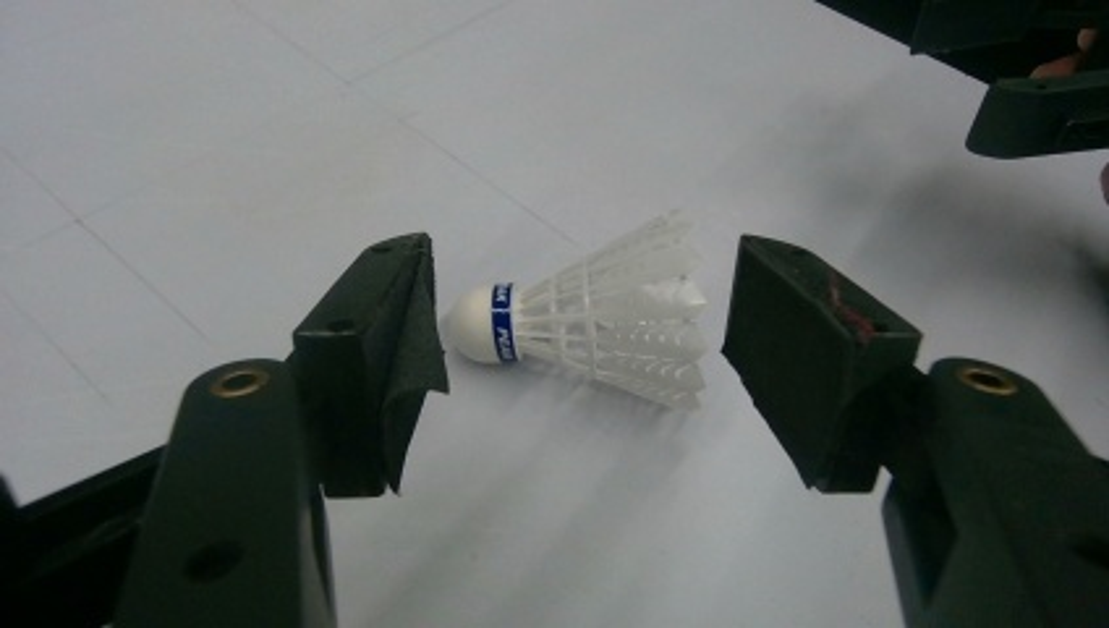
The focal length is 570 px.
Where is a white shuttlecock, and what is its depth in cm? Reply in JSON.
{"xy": [602, 320], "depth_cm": 16.5}
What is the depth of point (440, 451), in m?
0.176
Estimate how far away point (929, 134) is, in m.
0.309
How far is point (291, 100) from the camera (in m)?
0.249
